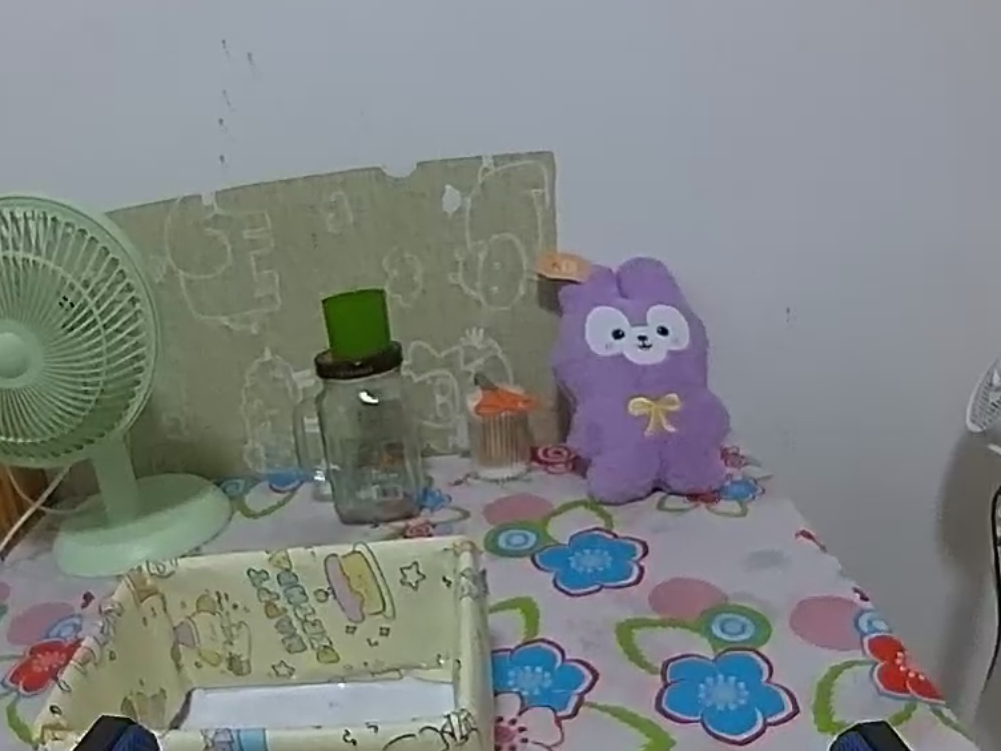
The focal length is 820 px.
What's the depth of the green fan in this frame? Tell me briefly.

It's about 50.0 cm away.

Would the purple bunny toy make it through a 5 cm-wide passage? (Y/N)

N

The purple bunny toy is how far from the camera? Tell me briefly.

It's about 64.9 cm away.

